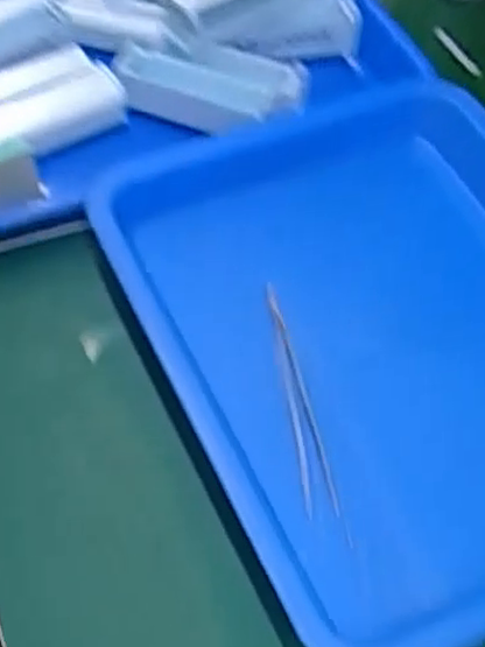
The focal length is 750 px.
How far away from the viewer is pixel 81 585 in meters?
0.373

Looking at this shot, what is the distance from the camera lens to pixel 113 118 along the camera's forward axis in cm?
53.4

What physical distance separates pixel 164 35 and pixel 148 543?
0.341 meters

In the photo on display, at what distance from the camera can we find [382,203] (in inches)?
20.42

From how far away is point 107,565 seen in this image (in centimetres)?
37.8

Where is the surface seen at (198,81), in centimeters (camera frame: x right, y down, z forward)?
(-2.9, -15.1, 52.8)

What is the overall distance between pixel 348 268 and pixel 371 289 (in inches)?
0.83

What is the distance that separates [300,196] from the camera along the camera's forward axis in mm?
519

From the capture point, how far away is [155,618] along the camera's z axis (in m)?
0.361

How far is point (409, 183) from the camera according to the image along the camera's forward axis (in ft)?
1.689

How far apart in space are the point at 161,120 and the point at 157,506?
27.7cm

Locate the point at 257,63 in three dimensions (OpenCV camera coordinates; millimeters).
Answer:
(9, -164, 538)

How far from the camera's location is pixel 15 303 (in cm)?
45.4

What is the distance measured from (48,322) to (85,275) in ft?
0.115

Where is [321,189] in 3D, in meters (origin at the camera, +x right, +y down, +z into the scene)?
(0.051, -0.082, 0.520)

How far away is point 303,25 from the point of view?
0.572 m
